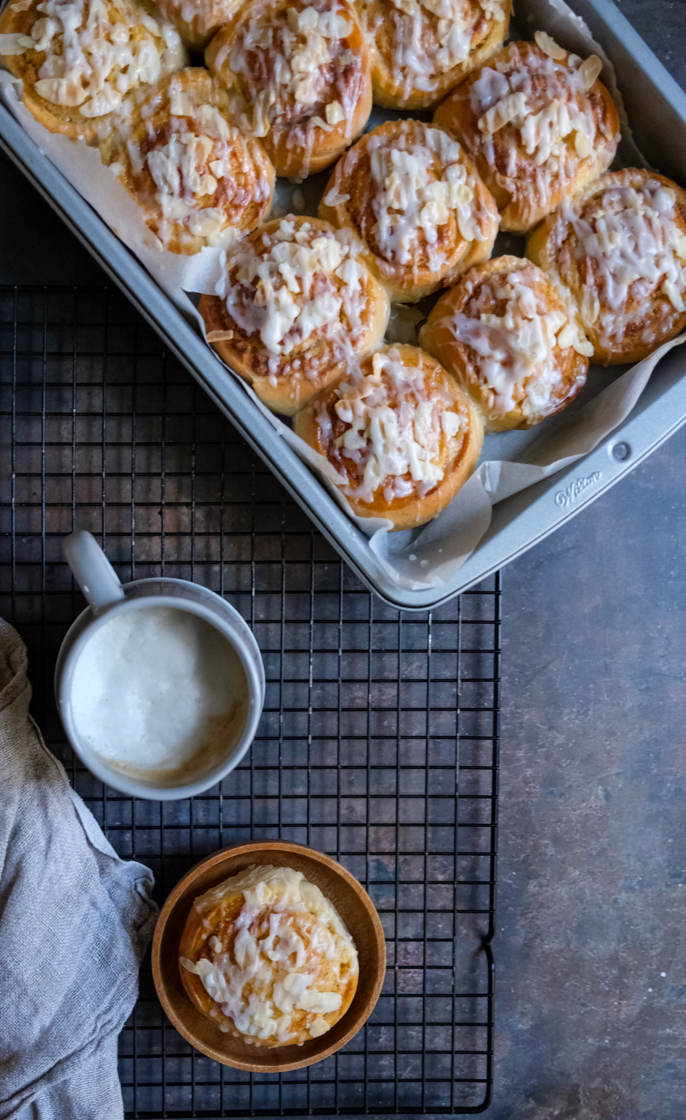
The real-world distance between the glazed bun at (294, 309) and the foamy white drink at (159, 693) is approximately 17.4 cm.
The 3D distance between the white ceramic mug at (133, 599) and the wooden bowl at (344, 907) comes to 18.0 cm.
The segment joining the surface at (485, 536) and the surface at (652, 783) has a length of 17.2 cm.
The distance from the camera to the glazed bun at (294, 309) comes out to 47.1 cm.
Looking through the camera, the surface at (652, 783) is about 56.7 cm away.
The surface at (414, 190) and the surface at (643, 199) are 10.2 cm apart.
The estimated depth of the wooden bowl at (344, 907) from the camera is 52.4 cm.
